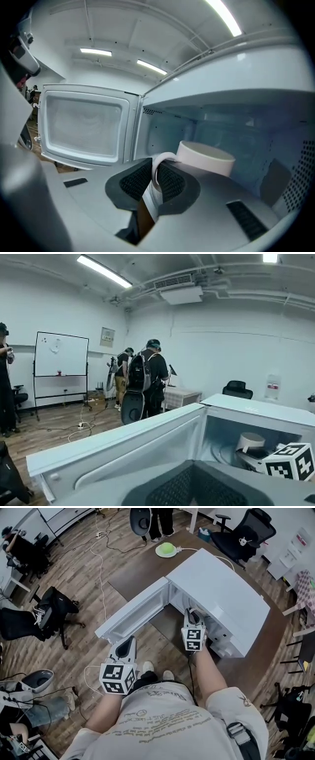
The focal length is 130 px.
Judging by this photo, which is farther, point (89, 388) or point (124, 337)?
point (124, 337)

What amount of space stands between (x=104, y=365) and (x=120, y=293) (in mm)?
2114

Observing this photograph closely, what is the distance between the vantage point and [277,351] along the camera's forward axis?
5.955 ft

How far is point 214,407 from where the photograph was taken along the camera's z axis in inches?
12.88

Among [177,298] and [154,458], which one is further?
[177,298]

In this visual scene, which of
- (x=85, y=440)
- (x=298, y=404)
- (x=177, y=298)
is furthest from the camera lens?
(x=177, y=298)

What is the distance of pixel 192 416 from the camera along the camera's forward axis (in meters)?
0.281

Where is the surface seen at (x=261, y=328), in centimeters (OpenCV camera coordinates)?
(207.3, -118.7, 202.3)

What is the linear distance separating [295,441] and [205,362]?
277.1 centimetres

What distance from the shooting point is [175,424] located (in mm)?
230

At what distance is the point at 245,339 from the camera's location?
2.241m

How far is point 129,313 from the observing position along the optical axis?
4.399 m

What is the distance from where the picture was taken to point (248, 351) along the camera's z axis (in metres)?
2.205

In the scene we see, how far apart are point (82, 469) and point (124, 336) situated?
4.732 m

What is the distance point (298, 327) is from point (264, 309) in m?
0.813

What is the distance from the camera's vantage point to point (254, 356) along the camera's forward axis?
2112 mm

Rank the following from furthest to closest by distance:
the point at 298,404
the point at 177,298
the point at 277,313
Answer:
1. the point at 177,298
2. the point at 277,313
3. the point at 298,404

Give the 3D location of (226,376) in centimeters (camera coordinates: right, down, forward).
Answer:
(147.2, -11.6, 248.1)

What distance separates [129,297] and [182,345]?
85.03 inches

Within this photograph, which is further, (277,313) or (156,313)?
(156,313)

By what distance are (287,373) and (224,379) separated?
4.427 ft

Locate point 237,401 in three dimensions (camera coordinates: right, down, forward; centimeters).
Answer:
(30.3, 7.8, 41.6)

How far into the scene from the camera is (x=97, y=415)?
9.307 feet
